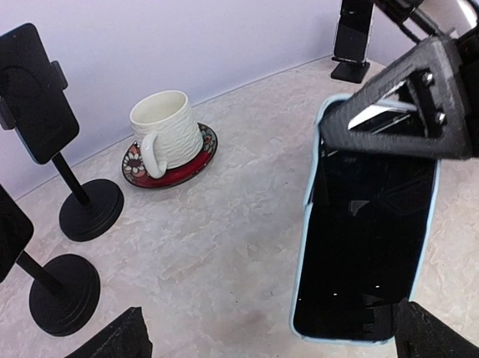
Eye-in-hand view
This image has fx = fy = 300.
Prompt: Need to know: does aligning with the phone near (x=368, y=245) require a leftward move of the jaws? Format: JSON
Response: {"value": false}

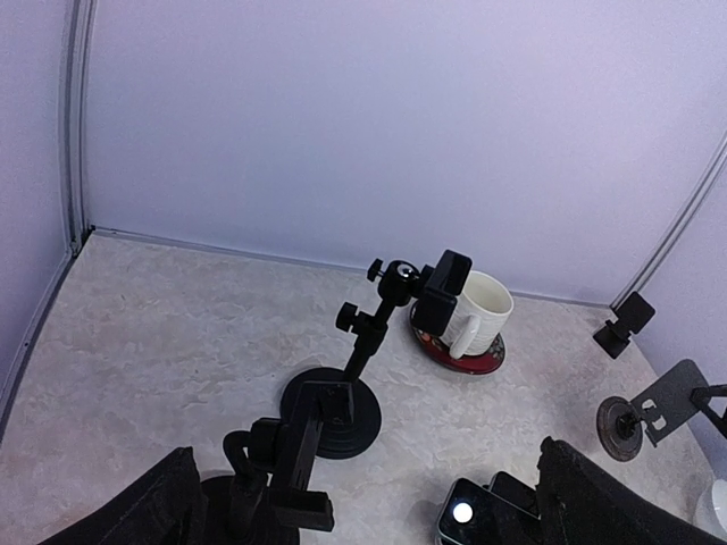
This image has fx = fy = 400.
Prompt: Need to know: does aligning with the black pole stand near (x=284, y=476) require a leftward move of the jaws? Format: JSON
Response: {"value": true}

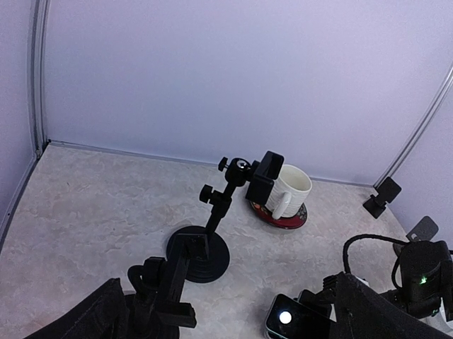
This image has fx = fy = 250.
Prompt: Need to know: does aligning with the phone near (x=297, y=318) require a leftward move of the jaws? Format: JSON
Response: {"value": false}

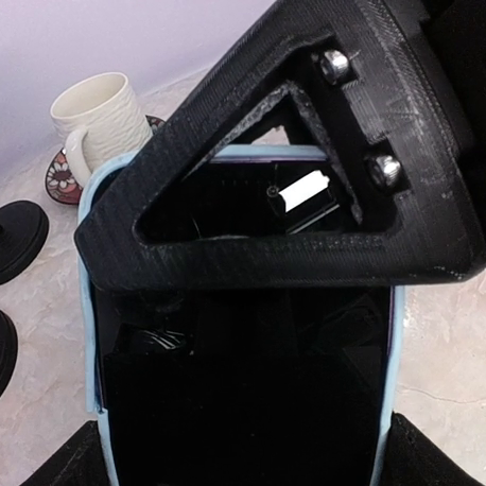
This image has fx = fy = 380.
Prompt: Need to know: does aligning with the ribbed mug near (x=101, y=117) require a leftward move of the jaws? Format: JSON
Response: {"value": true}

